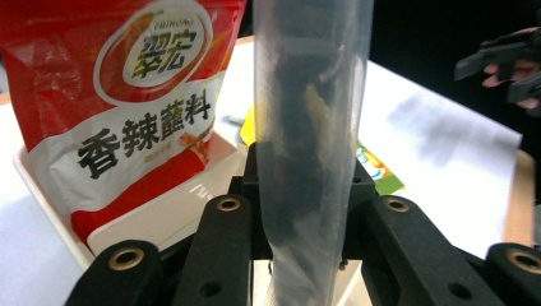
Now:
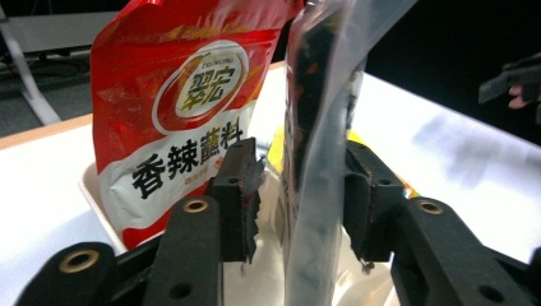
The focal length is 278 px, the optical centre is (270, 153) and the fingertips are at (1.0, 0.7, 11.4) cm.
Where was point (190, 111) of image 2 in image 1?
[145, 79]
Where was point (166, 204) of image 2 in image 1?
[123, 184]
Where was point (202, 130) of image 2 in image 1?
[162, 102]
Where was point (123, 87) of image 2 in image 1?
[47, 45]
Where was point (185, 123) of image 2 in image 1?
[140, 93]
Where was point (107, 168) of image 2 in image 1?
[42, 144]
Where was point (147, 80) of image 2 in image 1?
[80, 39]
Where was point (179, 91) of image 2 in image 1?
[126, 54]
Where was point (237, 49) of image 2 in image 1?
[198, 9]
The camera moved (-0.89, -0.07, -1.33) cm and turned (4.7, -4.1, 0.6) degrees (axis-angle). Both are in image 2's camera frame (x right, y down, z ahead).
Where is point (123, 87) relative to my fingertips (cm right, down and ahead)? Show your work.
Same point in image 1: (47, 45)
Lens distortion: small
Without the rotation = (47, 45) rotated by (-4.7, 4.1, -0.6) degrees = (82, 77)
Parallax in x = 82 - 123 = -41 px
Pixels from centre = 82 - 270 = -188 px
Depth = (focal length * move right - pixels from centre * move ahead) / parallax = (278 * (-0.89) - (-188) * (-1.33)) / (-41) = (-247.42 - 250.04) / (-41) = -497.46 / (-41) = 12.1 cm
Right of the camera = (x - centre x) * depth / focal length = (123 - 270) * 12.1 / 278 = -6.4 cm
Down from the camera = (y - centre y) * depth / focal length = (87 - 153) * 12.1 / 278 = -2.9 cm
Offset = (right, down, depth) - fingertips = (-6.4, -2.9, 12.1) - (1.0, 0.7, 11.4) = (-7.4, -3.6, 0.7) cm
Is that point where the fingertips would close? no
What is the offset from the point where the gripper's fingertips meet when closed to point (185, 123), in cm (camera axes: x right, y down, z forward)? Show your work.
Same point in image 1: (140, 93)
Lens distortion: small, but there's too little parallax to triangulate reliably
Depth by eye ≈ 18.0 cm
Right of the camera = (x - centre x) * depth / focal length = (185 - 270) * 18.0 / 278 = -5.5 cm
Down from the camera = (y - centre y) * depth / focal length = (123 - 153) * 18.0 / 278 = -1.9 cm
Offset = (right, down, depth) - fingertips = (-5.5, -1.9, 18.0) - (1.0, 0.7, 11.4) = (-6.5, -2.6, 6.6) cm
Is that point where the fingertips would close? no
